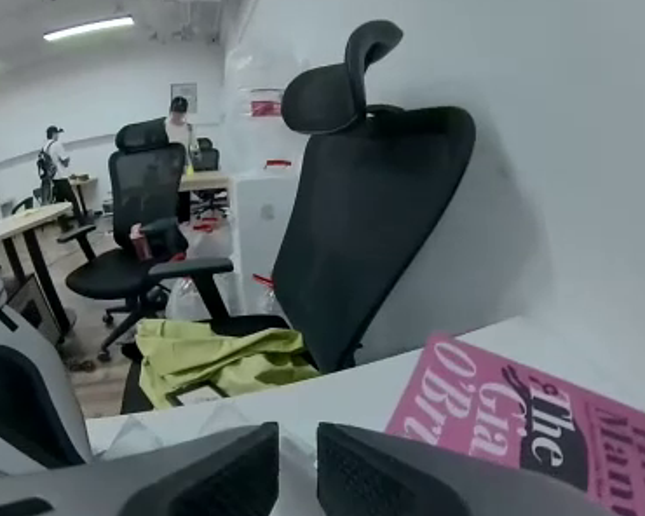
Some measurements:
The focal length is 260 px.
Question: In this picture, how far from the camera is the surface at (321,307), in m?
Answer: 0.566 m.

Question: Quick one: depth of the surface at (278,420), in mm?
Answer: 171 mm.

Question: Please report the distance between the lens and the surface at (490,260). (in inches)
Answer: 15.1 in.

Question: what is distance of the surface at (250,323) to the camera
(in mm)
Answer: 797 mm.

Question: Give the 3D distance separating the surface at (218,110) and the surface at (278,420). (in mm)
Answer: 5345 mm.

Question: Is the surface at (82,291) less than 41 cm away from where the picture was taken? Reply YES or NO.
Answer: NO.

